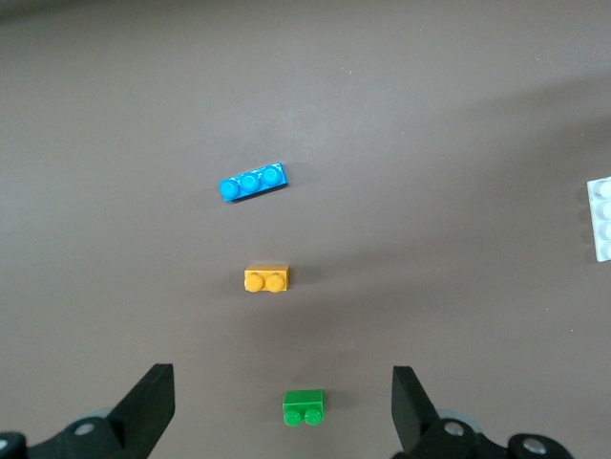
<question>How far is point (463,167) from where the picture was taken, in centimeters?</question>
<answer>About 56.0 cm.</answer>
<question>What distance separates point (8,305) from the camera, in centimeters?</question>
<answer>Close to 60.5 cm.</answer>
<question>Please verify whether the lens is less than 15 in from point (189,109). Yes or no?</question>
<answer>No</answer>
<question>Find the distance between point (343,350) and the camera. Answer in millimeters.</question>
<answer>603 mm, roughly.</answer>
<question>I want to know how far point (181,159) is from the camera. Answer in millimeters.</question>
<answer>It's roughly 567 mm from the lens.</answer>
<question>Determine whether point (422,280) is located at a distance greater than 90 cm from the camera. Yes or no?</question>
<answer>No</answer>
